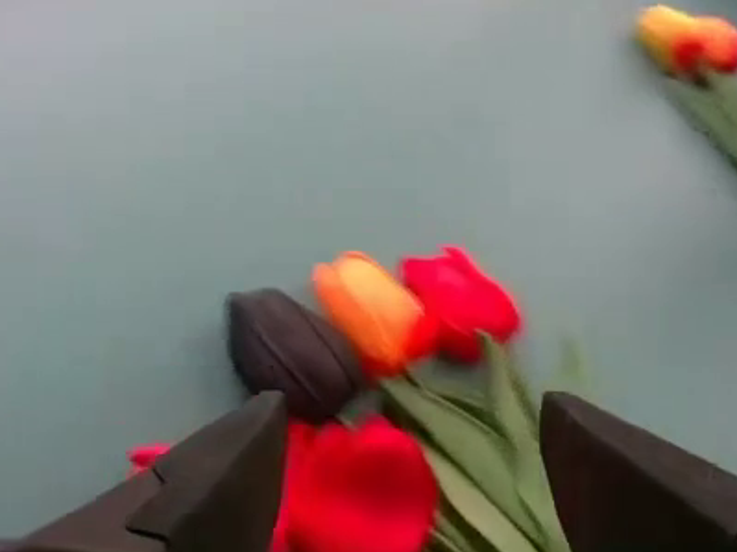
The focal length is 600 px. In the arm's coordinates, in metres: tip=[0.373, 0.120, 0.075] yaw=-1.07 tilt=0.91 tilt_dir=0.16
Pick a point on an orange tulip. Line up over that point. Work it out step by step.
Orange tulip: at (375, 312)
Going straight down, the gripper lands at: (316, 486)
Gap right in the picture ≈ 0.017 m
Gap up in the picture ≈ 0.056 m
Picture right, in the arm's axes = (cos(yaw), sin(yaw)) = (cos(-1.07), sin(-1.07)) = (0.480, -0.877)
Picture up, in the arm's axes = (-sin(yaw), cos(yaw)) = (0.877, 0.480)
Move = gap right · picture right + gap up · picture up = 0.017 · (0.480, -0.877) + 0.056 · (0.877, 0.480) = (0.057, 0.012) m
Goal = tip + move = (0.373, 0.120) + (0.057, 0.012) = (0.430, 0.132) m
Distance to move = √(0.057² + 0.012²) = 0.058 m
Lined up before the move (within 0.02 m)? 0.058 ≥ 0.02, so no
